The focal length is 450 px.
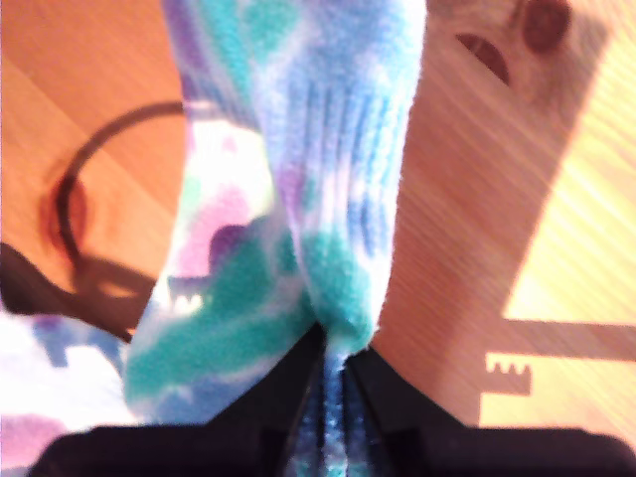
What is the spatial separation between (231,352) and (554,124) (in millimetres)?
111

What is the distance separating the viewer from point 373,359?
10.4 cm

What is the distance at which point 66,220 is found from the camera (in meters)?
0.14

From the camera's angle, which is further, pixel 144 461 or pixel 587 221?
pixel 587 221

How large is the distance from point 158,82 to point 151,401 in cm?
9.7

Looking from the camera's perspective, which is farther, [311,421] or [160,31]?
[160,31]

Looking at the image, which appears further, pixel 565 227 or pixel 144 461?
pixel 565 227

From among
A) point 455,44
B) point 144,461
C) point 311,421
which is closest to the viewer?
point 144,461

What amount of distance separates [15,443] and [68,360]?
0.04 metres

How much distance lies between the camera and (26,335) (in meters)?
0.15

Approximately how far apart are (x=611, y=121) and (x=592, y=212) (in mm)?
24

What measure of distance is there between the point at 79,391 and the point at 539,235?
5.82 inches

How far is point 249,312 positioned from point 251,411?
5.4cm

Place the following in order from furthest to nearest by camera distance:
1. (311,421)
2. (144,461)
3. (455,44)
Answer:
(455,44), (311,421), (144,461)

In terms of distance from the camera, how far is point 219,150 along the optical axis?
13.2 cm

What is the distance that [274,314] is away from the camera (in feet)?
0.44

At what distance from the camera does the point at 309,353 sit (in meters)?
0.11

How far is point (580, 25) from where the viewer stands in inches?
4.65

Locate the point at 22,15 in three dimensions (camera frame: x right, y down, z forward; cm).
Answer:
(-9.1, -6.8, 13.6)

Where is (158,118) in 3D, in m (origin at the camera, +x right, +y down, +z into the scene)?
(-0.049, -0.036, 0.135)

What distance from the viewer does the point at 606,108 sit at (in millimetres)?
120

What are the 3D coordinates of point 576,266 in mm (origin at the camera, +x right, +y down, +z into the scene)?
(70, 8, 125)

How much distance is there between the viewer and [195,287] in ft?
0.45
